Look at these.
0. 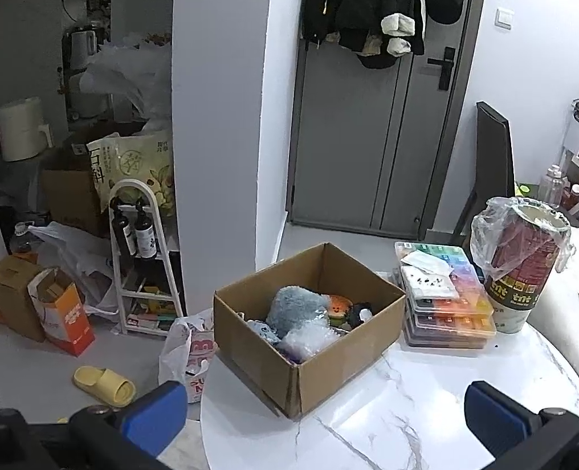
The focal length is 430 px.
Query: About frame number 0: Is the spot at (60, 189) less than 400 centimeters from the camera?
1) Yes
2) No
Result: 1)
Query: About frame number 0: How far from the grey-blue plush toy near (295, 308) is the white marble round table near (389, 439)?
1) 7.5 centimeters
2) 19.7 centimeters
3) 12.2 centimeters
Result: 2)
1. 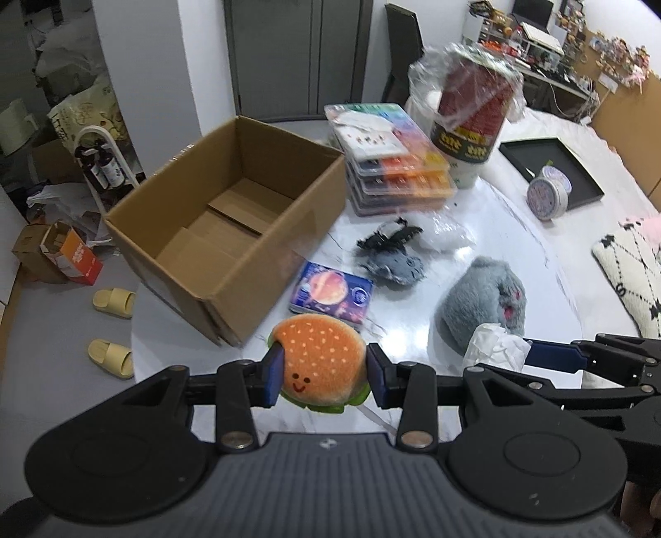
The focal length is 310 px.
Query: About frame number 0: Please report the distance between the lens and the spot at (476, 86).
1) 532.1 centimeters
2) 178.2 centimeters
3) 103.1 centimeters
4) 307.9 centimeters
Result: 2)
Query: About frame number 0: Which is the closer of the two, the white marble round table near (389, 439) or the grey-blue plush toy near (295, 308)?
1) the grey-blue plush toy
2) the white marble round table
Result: 2)
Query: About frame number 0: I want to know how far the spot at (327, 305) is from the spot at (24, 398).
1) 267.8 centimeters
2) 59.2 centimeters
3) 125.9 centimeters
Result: 3)
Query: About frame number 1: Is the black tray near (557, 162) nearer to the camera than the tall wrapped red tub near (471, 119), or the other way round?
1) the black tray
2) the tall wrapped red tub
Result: 2)
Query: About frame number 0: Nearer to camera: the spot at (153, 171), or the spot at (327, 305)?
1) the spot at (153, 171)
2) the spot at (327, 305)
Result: 2)
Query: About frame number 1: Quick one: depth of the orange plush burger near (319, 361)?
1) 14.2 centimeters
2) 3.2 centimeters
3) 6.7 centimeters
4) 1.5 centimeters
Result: 1)
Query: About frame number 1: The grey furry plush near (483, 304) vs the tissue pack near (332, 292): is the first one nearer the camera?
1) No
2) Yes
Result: 2)
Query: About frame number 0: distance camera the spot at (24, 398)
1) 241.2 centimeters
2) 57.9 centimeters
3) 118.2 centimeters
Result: 3)
